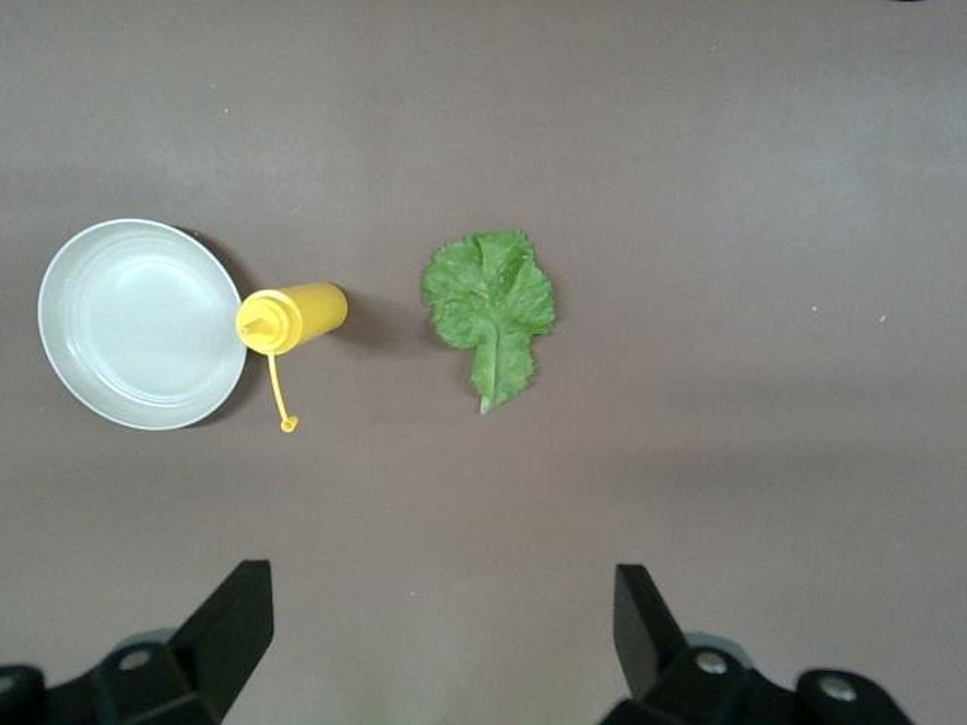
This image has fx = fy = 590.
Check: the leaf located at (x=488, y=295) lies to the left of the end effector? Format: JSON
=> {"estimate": false}
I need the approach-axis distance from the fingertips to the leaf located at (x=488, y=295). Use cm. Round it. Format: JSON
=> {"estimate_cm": 38}
